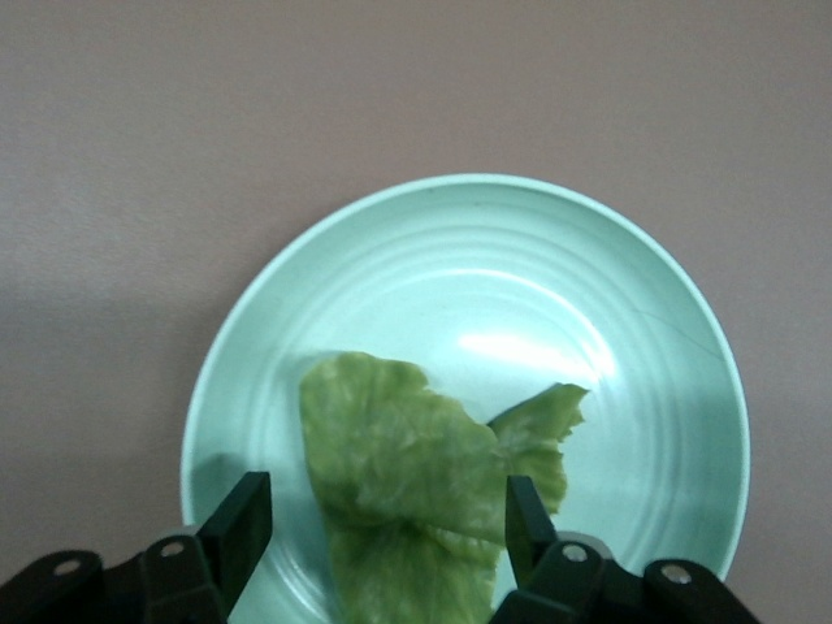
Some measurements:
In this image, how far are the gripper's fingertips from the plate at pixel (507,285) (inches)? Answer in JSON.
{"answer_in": 3.5}
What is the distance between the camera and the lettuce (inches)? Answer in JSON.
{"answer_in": 6.6}
